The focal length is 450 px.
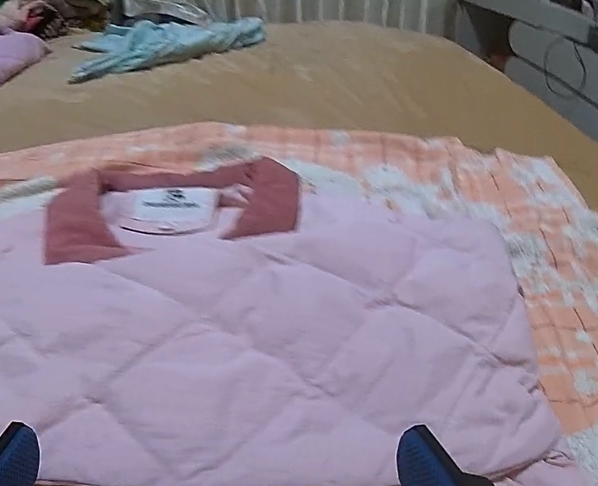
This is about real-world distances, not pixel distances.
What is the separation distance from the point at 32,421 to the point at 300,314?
15.7 cm

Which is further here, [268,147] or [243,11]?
[243,11]

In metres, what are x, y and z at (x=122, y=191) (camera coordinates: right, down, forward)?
(-0.173, -0.055, 0.418)

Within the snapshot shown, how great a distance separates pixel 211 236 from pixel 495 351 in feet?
0.781

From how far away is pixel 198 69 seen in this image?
877 millimetres

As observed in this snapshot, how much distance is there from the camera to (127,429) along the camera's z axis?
0.595ft

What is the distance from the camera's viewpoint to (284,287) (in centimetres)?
26.4

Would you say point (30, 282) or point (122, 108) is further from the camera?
point (122, 108)

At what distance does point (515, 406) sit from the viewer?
0.211 m

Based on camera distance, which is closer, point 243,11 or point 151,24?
point 151,24

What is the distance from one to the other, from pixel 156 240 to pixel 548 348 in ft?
1.081

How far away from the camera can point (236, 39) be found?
1.058 m

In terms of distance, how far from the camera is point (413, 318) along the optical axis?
251 mm

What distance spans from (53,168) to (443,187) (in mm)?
472

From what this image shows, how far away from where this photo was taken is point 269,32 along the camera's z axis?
125.8cm

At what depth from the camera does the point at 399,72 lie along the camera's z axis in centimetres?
90.7

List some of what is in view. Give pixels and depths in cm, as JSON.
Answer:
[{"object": "tan bed", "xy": [367, 77], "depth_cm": 85.2}, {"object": "light-blue garment", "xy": [171, 41], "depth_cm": 94.4}]

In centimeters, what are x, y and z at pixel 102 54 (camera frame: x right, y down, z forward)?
(-53.7, -56.7, 111.9)
